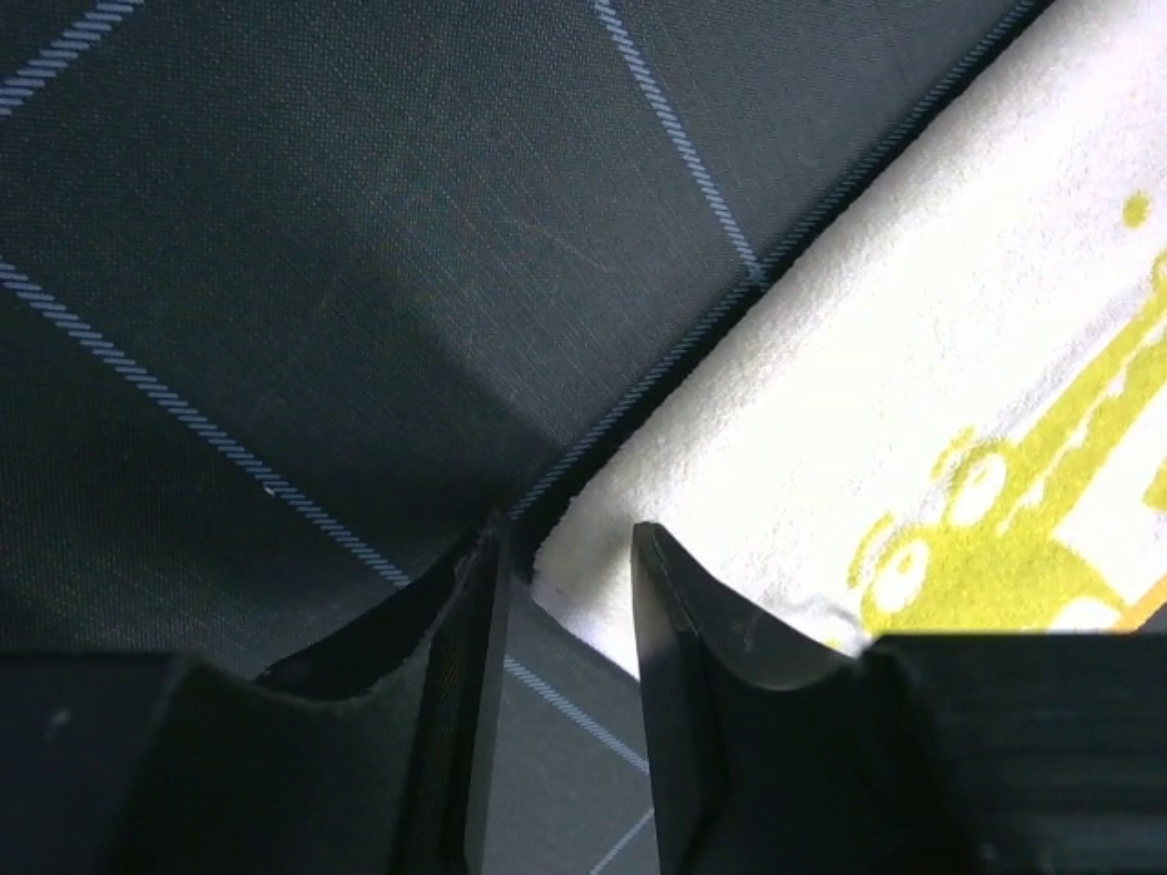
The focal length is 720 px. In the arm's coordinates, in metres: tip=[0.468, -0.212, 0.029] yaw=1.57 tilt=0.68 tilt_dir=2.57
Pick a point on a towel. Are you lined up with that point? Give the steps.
Towel: at (921, 438)
Spot straight below the gripper: (546, 506)
Gap right in the image ~ 0.111 m
Gap up in the image ~ 0.003 m
Image right, in the arm's axes = (cos(yaw), sin(yaw)) = (cos(1.57), sin(1.57)) = (0.001, 1.000)
Image up, in the arm's axes = (-sin(yaw), cos(yaw)) = (-1.000, 0.001)
Move = gap right * image right + gap up * image up = 0.111 * (0.001, 1.000) + 0.003 * (-1.000, 0.001) = (-0.003, 0.111) m
New position = tip + move = (0.468, -0.212) + (-0.003, 0.111) = (0.465, -0.101) m
Distance to move = sqrt((-0.003)**2 + 0.111**2) = 0.111 m
Lined up (within 0.02 m)? 0.111 >= 0.02, so no
